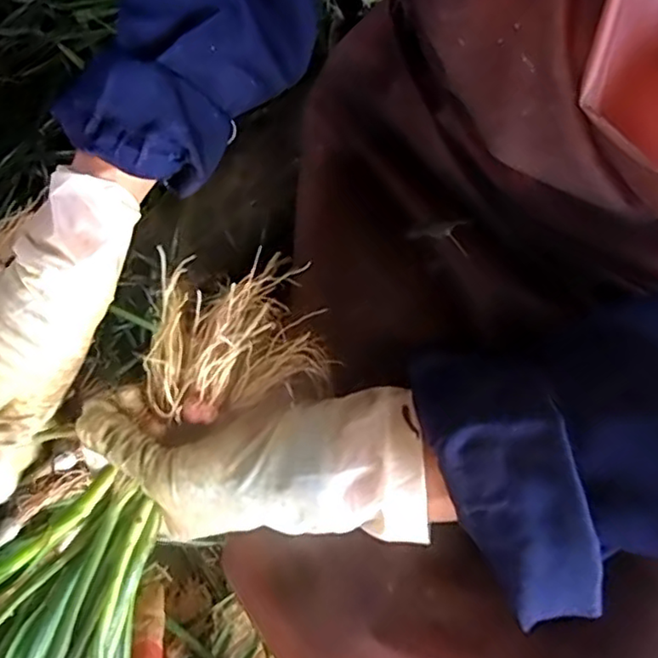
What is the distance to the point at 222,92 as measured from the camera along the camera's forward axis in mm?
360

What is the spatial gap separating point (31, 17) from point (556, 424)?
634 mm

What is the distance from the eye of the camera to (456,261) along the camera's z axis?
40.2cm

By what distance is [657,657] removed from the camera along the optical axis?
30.1cm

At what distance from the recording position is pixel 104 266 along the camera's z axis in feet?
1.094

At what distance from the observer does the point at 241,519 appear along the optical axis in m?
0.339

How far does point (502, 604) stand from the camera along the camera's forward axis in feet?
1.068

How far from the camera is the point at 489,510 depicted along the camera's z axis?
29.5 centimetres

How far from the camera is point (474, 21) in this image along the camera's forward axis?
25.6 centimetres

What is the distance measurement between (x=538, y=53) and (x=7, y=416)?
0.301m

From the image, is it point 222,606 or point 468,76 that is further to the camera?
point 222,606

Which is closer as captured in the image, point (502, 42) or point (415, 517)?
point (502, 42)

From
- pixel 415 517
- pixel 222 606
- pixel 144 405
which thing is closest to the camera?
pixel 415 517

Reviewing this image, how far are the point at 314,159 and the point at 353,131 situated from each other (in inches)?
1.53

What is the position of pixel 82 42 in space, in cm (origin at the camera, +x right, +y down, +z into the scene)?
(-25.4, -29.6, 59.6)

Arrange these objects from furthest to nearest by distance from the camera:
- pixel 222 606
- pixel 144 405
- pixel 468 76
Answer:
pixel 222 606, pixel 144 405, pixel 468 76

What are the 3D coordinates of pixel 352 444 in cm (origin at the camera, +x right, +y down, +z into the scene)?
(0.9, 5.3, 32.1)

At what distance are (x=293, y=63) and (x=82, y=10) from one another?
361mm

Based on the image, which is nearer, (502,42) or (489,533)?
(502,42)

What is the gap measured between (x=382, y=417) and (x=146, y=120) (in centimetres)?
19.9

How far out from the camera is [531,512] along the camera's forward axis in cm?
29.1

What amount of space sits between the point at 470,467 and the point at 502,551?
3.5 centimetres

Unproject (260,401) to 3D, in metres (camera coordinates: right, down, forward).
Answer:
(-0.040, 0.038, 0.358)
